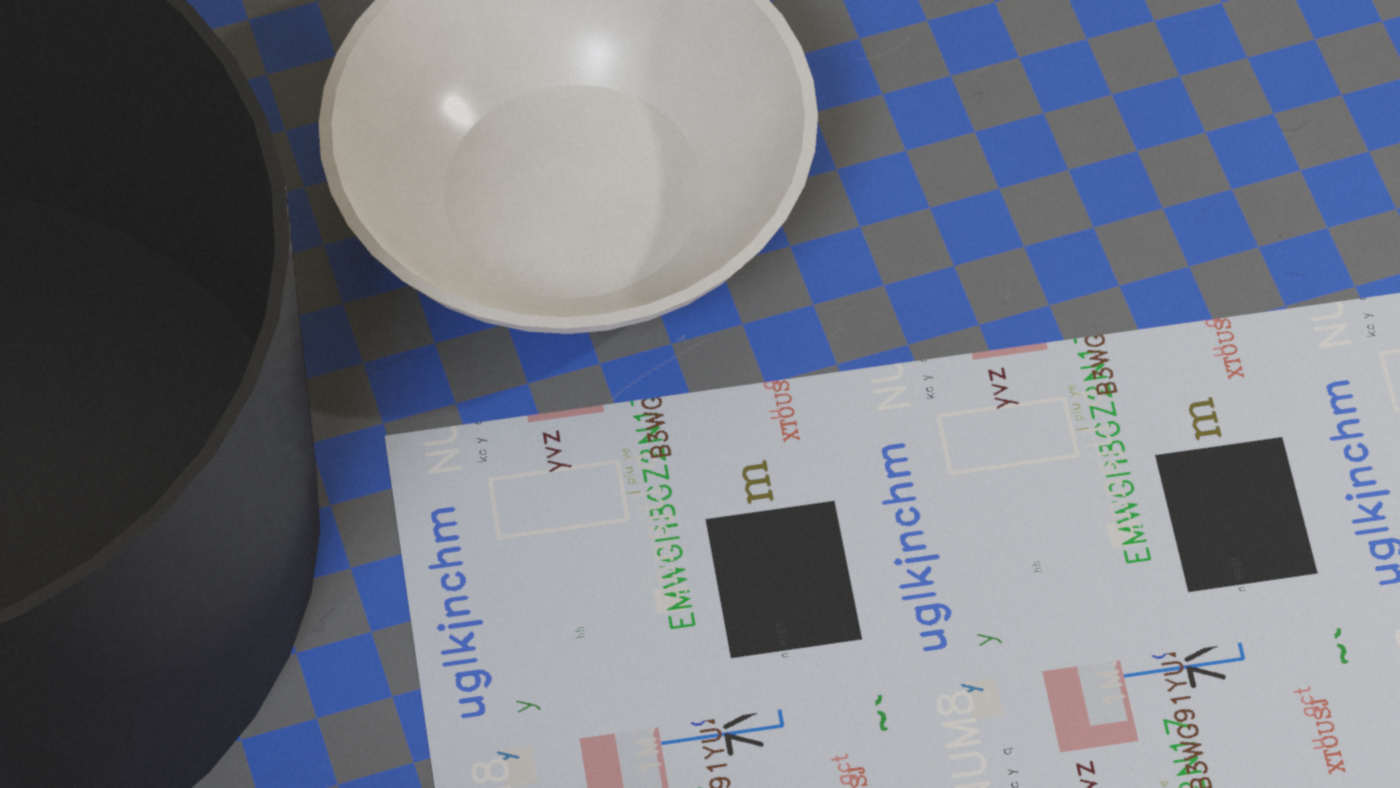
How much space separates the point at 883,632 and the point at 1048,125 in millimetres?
146

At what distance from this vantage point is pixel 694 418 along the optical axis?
3.680ft

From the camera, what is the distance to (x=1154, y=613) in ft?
3.583

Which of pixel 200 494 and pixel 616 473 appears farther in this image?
pixel 616 473

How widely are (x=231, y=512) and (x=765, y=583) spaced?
0.145 m

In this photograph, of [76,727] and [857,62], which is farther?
[857,62]

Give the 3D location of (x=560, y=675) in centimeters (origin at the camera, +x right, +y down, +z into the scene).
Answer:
(-3.1, 6.3, 108.6)

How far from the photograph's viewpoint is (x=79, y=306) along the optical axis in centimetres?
113.7

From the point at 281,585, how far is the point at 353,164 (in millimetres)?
119

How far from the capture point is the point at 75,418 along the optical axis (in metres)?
1.120

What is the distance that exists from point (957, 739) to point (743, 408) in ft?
0.326

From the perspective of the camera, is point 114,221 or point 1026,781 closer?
point 1026,781

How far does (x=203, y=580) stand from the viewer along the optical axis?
1.013m

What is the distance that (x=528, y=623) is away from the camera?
1.093 metres

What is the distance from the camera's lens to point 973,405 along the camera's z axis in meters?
1.122

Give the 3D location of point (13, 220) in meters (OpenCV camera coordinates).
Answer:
(-0.164, -0.041, 1.150)

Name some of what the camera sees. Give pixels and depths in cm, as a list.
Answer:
- bowl (567, 150): 115.8 cm

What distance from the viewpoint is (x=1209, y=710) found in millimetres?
1079
